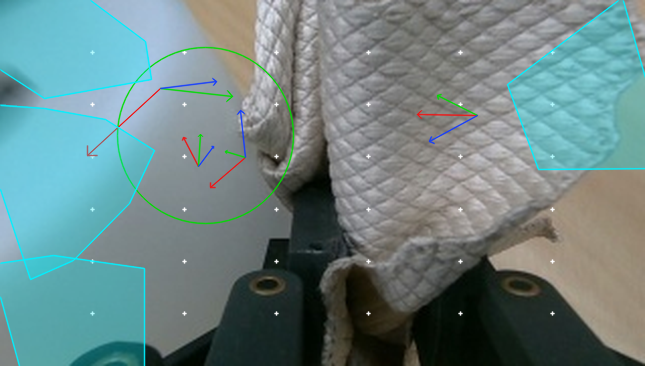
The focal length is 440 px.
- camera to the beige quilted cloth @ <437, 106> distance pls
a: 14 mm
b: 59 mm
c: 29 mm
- b
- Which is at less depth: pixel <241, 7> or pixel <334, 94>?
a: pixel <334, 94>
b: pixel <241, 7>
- a
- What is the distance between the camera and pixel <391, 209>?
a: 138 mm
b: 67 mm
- b
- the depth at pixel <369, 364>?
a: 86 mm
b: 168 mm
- a
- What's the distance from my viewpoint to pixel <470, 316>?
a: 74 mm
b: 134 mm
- a
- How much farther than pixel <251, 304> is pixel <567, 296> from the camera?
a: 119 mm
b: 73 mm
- b
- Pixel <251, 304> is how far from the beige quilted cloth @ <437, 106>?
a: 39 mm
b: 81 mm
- a
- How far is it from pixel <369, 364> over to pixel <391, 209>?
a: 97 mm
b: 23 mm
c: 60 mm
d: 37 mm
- d
